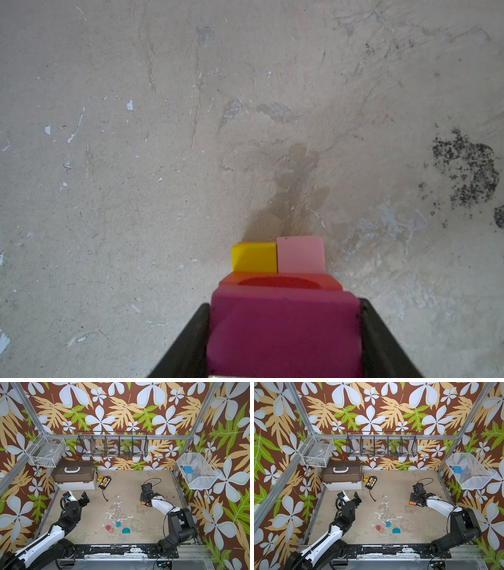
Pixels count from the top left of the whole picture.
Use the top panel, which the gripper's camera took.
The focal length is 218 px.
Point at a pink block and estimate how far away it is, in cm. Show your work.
Position in the image: (301, 255)
Opposite edges: (277, 255), (325, 254)
Apparent size = √((325 - 277)² + (255 - 254)²) = 48 px
Physical size ≈ 2.9 cm
Distance = focal length × physical size / apparent size = 218 × 2.9 / 48 = 13.2 cm
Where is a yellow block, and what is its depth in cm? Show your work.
Position in the image: (254, 258)
Opposite edges: (232, 257), (277, 257)
Apparent size = 277 - 232 = 45 px
Physical size ≈ 2.8 cm
Distance = focal length × physical size / apparent size = 218 × 2.8 / 45 = 13.6 cm
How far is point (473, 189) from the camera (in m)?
0.167
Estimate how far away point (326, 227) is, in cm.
16.6
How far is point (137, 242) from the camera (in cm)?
16.9
